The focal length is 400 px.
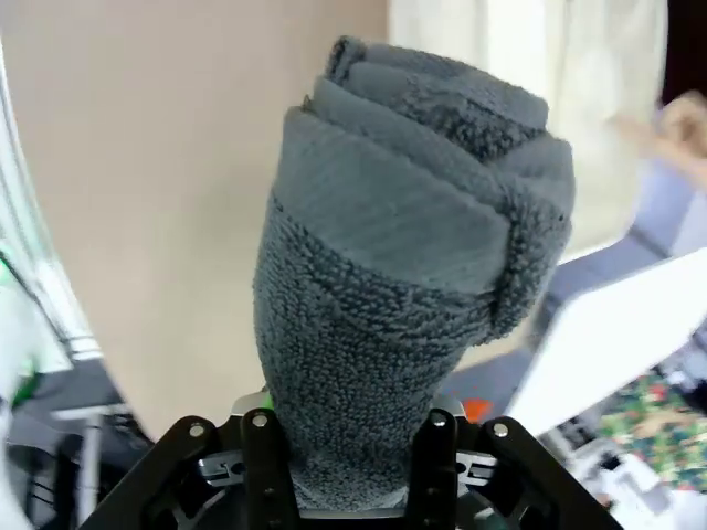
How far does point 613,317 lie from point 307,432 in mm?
884

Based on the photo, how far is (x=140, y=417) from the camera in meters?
0.438

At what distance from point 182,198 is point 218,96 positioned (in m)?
0.090

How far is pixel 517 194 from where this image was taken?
67mm

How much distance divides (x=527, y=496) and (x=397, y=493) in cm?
4.2

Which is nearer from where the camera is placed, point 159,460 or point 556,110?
point 159,460

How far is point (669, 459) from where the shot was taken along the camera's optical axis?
1.042 m

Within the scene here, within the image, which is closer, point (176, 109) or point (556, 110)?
point (176, 109)

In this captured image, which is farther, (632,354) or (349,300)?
(632,354)

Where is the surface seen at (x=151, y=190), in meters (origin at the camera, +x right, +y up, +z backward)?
(-0.168, 0.068, -0.299)

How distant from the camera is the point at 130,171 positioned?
0.283 meters

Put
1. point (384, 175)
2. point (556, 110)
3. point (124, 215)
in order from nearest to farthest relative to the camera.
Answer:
point (384, 175) → point (124, 215) → point (556, 110)

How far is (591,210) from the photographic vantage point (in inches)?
14.25

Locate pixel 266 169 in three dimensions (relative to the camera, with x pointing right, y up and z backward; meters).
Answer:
(-0.074, 0.087, -0.326)

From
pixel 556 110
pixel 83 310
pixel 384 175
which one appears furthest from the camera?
pixel 556 110

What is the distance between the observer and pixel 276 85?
0.945 feet

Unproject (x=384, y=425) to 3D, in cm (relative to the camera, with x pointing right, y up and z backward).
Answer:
(0.7, -3.7, -9.4)

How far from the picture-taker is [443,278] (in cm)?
7.2

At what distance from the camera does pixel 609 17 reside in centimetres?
27.4

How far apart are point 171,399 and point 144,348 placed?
0.091 meters

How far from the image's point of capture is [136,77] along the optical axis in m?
0.244

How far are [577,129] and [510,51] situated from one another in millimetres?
108

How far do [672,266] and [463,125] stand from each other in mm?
1033
